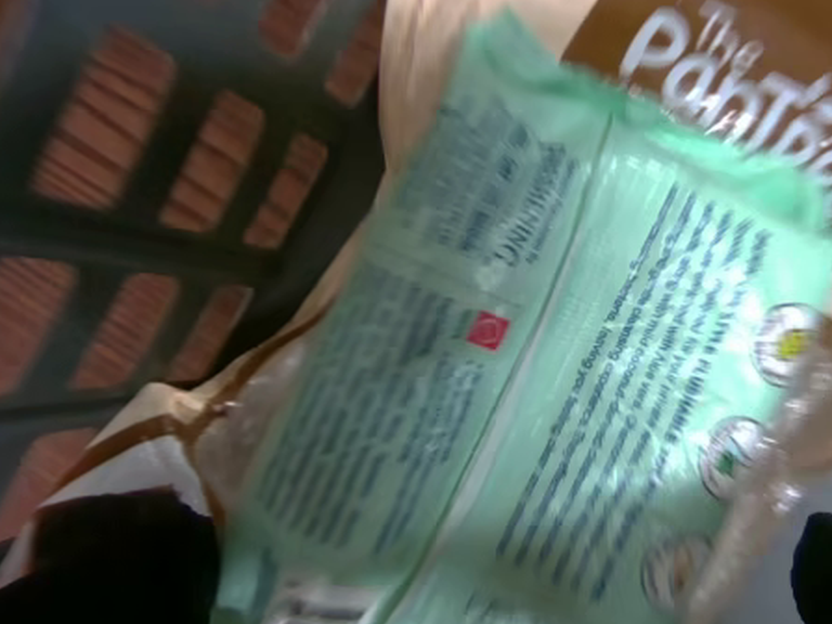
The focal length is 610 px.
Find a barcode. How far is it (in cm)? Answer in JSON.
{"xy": [316, 613], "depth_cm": 9.0}
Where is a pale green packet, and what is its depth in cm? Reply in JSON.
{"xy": [621, 444], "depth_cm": 8.9}
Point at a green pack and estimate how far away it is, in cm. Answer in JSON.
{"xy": [572, 318], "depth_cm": 8.7}
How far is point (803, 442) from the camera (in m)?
0.11
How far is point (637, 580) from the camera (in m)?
0.09
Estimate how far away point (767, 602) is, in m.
0.14
